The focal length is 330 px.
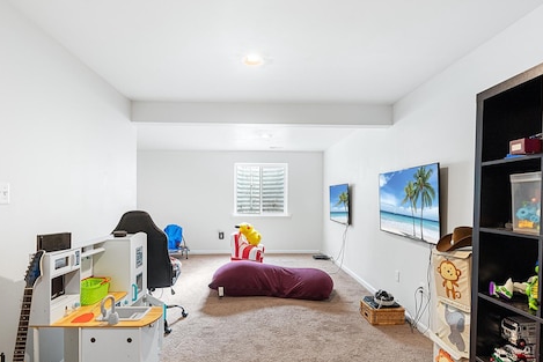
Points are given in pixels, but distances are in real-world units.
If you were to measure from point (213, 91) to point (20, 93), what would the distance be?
1.71 meters

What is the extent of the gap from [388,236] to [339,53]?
2303 millimetres

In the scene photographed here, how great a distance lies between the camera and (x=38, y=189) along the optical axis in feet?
6.78

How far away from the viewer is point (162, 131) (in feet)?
16.6

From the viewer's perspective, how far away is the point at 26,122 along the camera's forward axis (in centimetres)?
198

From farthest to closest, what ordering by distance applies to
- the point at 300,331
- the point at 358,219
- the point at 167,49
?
the point at 358,219
the point at 300,331
the point at 167,49

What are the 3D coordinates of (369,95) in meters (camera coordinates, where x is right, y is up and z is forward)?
(1.03, 0.89, 3.54)

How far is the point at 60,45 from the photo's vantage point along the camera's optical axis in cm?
237

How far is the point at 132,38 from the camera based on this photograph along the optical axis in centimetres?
228

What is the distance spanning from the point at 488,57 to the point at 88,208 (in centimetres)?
320

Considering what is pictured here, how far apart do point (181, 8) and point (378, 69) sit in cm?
168

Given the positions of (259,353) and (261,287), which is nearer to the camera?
(259,353)

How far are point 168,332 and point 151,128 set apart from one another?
9.79 ft

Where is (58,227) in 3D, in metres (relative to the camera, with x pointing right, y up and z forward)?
(-1.50, -0.33, 2.26)

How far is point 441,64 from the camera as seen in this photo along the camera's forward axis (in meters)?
2.71

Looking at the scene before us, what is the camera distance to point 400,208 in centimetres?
341

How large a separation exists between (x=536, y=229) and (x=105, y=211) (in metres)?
3.14

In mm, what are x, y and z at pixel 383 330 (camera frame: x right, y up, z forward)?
(1096, -1468, 3151)

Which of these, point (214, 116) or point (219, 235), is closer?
point (214, 116)

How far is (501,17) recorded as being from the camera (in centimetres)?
203

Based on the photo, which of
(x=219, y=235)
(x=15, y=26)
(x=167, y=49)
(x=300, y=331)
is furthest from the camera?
(x=219, y=235)

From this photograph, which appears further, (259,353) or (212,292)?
(212,292)

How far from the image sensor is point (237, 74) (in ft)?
9.50
